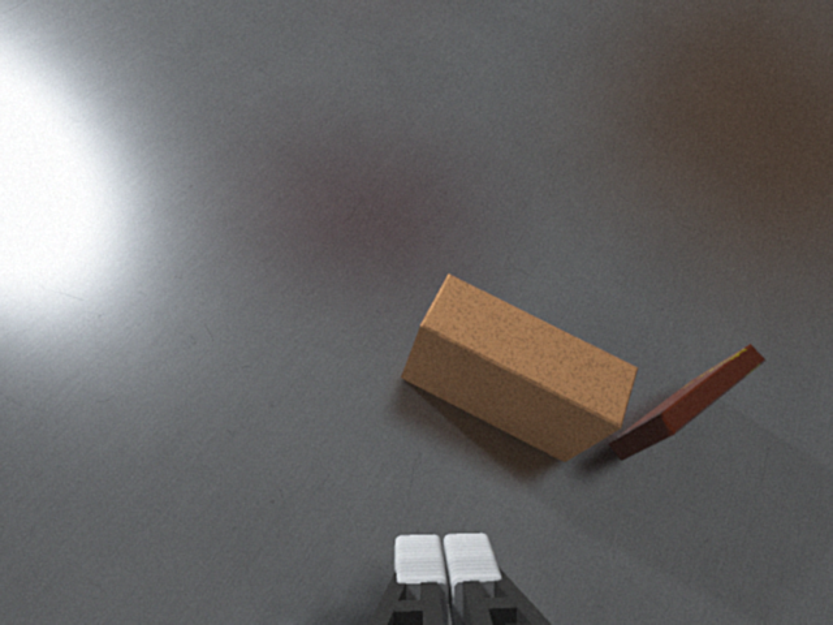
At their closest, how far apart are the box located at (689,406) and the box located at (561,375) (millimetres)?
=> 14 mm
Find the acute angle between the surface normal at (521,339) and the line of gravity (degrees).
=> 0 deg
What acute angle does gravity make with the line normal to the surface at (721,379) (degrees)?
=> 1 deg
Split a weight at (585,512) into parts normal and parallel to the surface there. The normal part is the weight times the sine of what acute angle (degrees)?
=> 90 deg
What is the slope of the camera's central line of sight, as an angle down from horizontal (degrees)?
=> 60 deg
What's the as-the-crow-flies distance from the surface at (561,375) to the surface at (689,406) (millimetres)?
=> 51 mm
